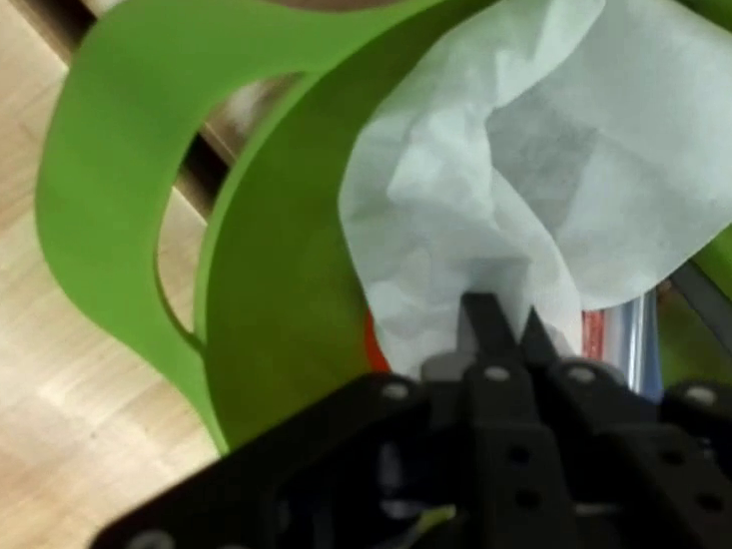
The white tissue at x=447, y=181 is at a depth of 165 mm.
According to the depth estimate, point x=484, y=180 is 165 mm from the camera.
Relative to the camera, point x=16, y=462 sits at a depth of 315 mm.
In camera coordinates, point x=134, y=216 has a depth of 178 mm.
